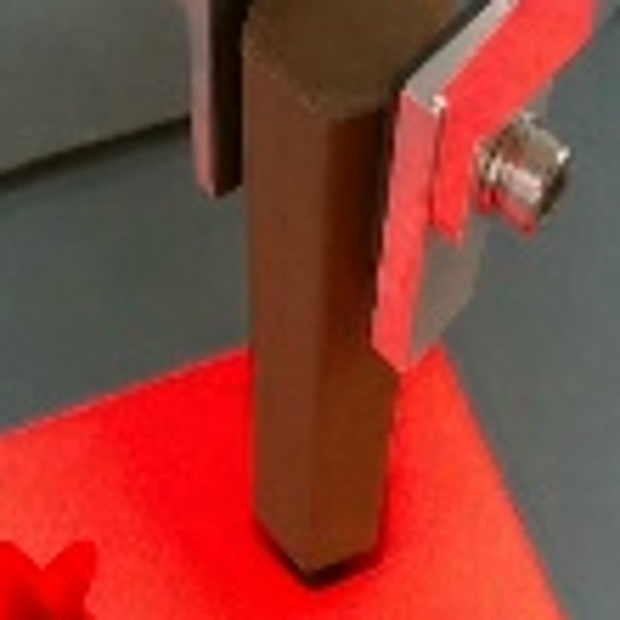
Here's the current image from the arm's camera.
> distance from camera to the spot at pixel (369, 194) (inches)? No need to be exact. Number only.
5
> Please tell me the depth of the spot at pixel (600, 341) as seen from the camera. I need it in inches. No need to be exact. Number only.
12
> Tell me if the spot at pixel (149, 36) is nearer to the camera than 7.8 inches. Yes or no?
No.
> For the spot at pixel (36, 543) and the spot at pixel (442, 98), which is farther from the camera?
spot at pixel (36, 543)
